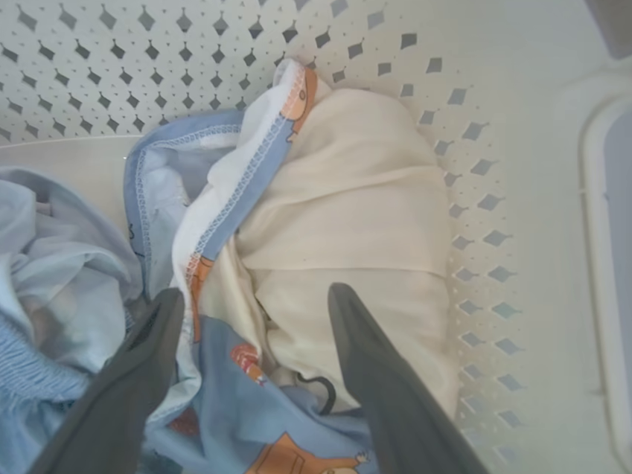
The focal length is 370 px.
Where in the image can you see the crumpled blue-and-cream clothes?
[356, 217]

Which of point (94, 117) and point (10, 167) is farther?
point (94, 117)

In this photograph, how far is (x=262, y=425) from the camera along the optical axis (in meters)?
0.14

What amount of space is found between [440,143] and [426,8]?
4.5 cm

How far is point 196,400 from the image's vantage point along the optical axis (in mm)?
137

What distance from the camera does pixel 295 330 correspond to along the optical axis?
0.466 ft

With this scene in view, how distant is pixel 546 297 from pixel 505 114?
5.8 centimetres

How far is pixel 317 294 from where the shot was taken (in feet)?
0.46

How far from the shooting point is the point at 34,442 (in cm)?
10.9

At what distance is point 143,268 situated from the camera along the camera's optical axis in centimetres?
15.4

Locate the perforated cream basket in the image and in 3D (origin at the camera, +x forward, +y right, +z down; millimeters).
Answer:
(162, 16), at (115, -51, -74)

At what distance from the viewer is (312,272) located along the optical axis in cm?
14.1

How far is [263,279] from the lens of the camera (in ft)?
0.48

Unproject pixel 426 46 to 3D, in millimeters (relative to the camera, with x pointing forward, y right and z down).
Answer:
(124, 36, -62)

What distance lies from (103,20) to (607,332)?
0.583ft

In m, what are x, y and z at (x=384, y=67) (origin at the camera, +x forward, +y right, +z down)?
(0.135, 0.024, -0.061)

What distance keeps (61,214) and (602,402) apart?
19.2 centimetres

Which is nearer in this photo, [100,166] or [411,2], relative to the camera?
[411,2]
